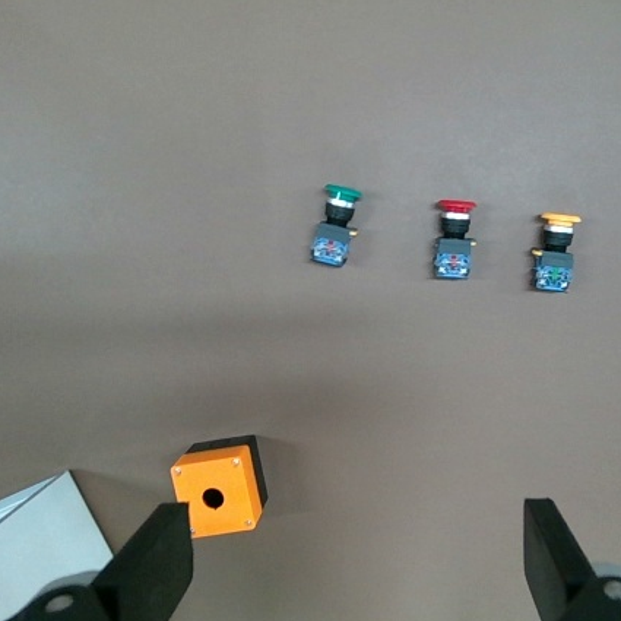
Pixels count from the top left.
Input: Is the orange switch box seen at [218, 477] positioned less than 7.4 in from the arm's fingertips?
Output: No
